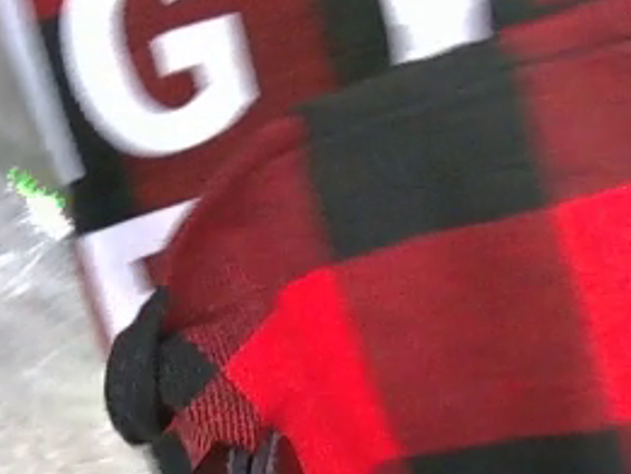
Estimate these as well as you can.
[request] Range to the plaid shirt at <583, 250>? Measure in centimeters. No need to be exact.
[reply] Approx. 15cm.
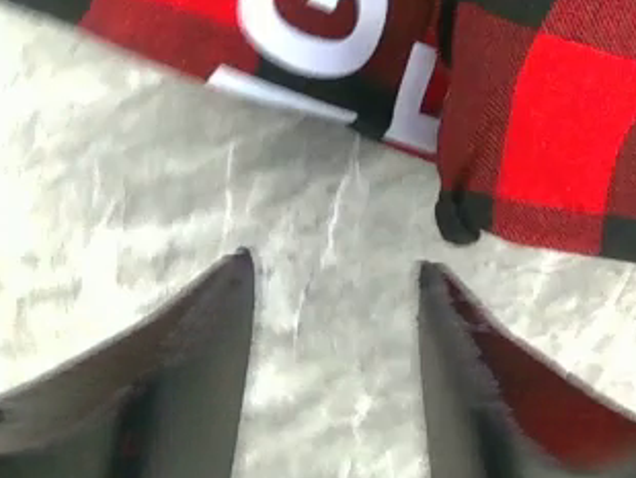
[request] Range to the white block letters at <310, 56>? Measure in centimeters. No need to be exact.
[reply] Approx. 18cm.
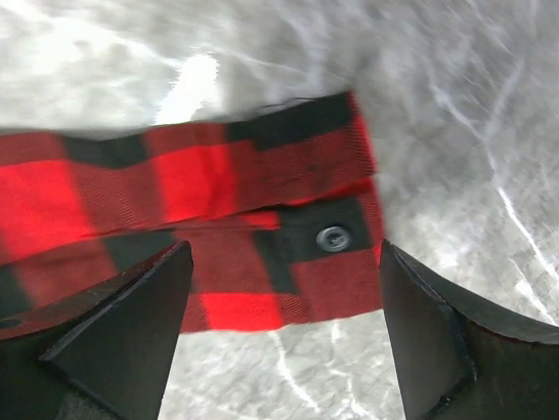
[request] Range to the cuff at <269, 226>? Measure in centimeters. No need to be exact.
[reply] Approx. 16cm.
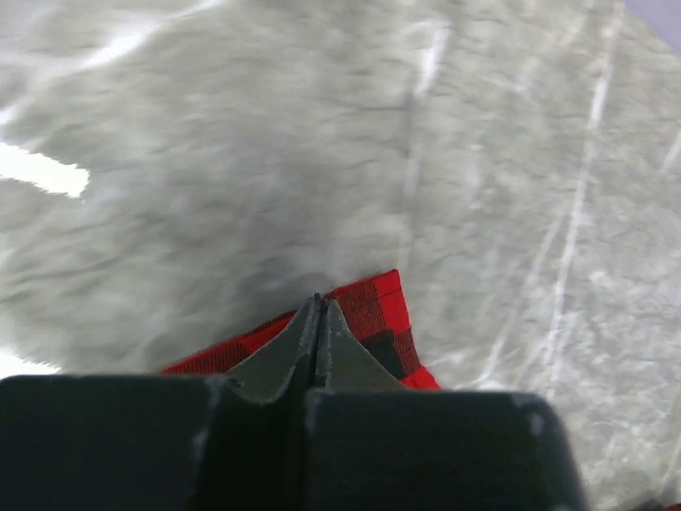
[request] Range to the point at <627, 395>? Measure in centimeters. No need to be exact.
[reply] Approx. 25cm.
